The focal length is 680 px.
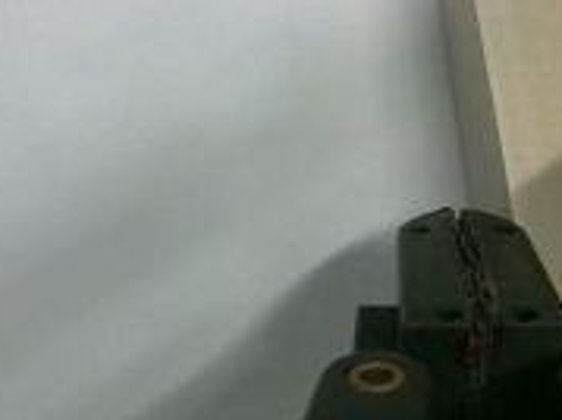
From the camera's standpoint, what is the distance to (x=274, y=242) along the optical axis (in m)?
0.12

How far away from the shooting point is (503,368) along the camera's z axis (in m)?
0.08

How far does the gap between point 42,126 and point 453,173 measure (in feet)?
0.23

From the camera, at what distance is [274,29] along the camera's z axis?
0.13 metres

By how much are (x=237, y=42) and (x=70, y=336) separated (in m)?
0.06

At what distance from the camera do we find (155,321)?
0.11 m

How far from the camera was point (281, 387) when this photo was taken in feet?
0.35

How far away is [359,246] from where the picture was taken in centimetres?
11.5

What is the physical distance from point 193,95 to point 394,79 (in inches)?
1.44

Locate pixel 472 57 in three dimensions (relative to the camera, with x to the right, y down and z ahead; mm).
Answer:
(31, -25, 108)

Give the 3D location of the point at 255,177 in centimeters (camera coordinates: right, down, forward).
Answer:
(-0.4, -0.6, 11.9)

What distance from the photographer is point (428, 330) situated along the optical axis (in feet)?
0.25

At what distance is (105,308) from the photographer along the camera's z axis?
0.11 m

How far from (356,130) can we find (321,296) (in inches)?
1.25

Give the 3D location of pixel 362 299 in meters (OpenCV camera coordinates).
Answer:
(0.014, 0.015, 0.111)

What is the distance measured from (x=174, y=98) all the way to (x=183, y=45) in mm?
11

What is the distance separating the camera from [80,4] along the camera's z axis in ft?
0.44

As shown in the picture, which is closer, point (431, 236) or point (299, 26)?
point (431, 236)

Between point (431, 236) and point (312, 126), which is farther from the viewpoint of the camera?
point (312, 126)

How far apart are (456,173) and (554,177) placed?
0.050ft

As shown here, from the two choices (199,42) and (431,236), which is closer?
(431,236)
